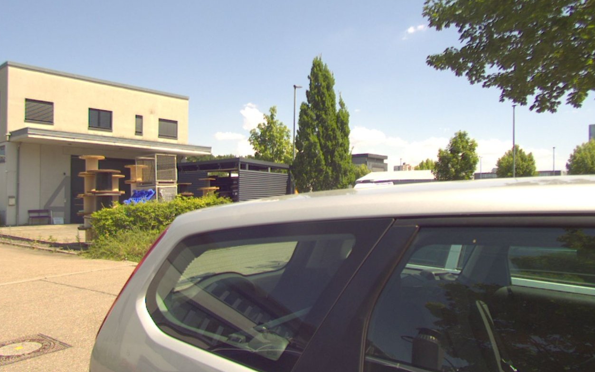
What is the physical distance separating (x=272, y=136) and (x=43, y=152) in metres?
15.0

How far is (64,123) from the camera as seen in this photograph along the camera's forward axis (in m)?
27.9

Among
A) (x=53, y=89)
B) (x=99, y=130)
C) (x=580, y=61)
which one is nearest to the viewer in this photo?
(x=580, y=61)

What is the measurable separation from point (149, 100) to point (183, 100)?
2845mm

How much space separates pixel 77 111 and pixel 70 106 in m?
0.50

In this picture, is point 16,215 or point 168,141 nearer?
point 16,215

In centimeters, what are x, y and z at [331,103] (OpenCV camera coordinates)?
(185, -460, 2747)

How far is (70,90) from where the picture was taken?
28214 mm

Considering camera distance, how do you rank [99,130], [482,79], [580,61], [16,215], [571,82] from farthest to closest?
[99,130] → [16,215] → [482,79] → [571,82] → [580,61]

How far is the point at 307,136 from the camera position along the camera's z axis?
89.0 ft

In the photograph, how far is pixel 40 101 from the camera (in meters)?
26.8

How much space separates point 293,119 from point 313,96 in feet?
9.87

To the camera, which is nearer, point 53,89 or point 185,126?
point 53,89

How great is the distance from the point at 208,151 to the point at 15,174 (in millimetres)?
12098

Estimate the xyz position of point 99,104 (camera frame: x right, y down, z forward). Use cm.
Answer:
(-1282, -509, 2966)

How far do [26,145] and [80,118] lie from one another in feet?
12.3

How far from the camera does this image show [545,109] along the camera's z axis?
1098cm

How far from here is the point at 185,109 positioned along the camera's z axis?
1370 inches

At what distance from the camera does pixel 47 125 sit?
27.1 m

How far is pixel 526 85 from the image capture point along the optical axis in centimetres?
1040

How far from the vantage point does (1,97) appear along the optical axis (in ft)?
85.9

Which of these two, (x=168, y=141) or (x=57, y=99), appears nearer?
(x=57, y=99)

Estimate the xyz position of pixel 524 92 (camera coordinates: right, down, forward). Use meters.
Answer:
(5.03, -2.03, 11.11)
